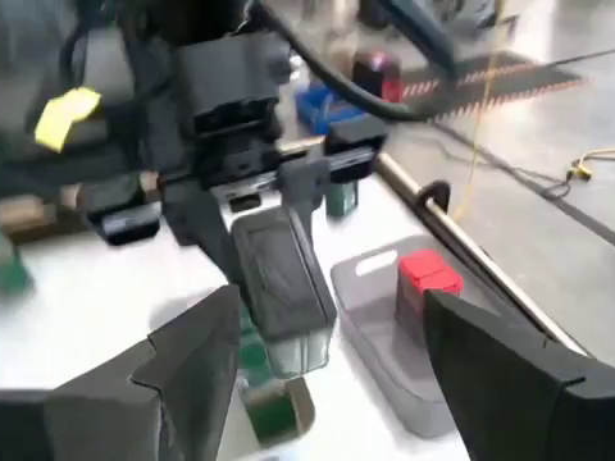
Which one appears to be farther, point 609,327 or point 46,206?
point 609,327

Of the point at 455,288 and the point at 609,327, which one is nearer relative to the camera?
the point at 455,288

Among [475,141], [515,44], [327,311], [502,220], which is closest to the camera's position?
[327,311]

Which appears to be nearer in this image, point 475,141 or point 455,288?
point 455,288

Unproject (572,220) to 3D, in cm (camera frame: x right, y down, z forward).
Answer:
(134.6, -4.9, 214.2)

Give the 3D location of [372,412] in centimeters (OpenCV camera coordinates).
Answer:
(6.7, 19.0, 42.9)

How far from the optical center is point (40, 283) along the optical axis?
2.028 ft

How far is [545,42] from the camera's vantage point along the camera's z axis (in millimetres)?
4207

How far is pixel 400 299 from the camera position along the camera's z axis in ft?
1.620

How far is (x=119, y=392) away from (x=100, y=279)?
0.638 m

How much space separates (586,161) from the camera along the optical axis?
2.591m

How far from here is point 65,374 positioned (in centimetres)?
48.4

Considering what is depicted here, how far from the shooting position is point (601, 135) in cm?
284.9

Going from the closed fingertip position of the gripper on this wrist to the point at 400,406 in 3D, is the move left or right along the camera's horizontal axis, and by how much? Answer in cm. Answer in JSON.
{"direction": "right", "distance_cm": 8.3}

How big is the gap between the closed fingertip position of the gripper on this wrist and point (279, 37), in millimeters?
153

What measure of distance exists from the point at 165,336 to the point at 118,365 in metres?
0.012

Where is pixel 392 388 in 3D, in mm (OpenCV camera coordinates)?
(84, 156, 410)

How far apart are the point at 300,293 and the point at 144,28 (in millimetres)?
173

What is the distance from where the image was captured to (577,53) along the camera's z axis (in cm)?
396.0

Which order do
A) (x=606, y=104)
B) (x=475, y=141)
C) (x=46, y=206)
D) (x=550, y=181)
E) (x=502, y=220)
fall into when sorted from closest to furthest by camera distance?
(x=46, y=206) → (x=502, y=220) → (x=550, y=181) → (x=475, y=141) → (x=606, y=104)

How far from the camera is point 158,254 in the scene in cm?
66.2

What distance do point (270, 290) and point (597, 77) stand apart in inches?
172.40

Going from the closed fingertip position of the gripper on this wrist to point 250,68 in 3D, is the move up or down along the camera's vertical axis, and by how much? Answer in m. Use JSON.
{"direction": "up", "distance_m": 0.097}

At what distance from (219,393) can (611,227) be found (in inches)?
98.38

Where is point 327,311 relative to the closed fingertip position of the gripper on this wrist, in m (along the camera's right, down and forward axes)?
(0.002, 0.014, 0.056)

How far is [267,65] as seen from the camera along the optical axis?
0.200m

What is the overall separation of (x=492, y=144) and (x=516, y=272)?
1.293 m
